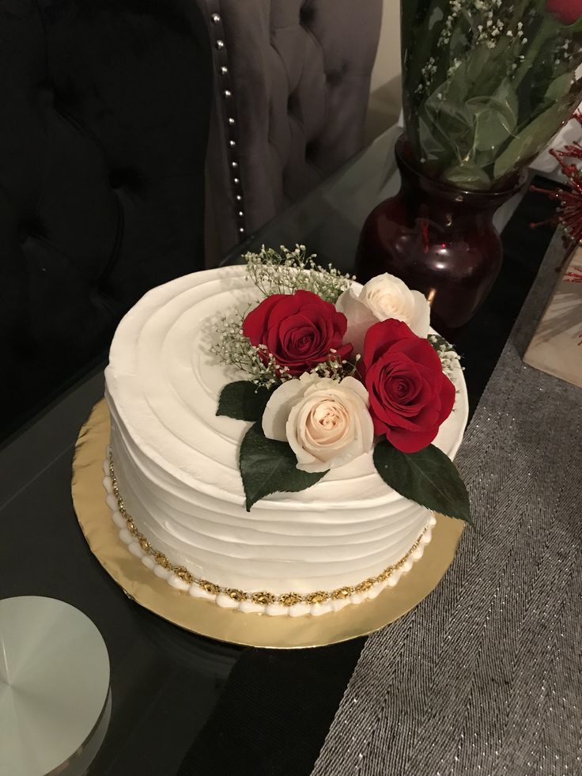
The range from the camera to the gold cake board is 631 millimetres.
For the cake seen at (208, 484), the width is 245 millimetres.
The physical width of the red glass vase seen at (435, 243) comes out to 150 millimetres.
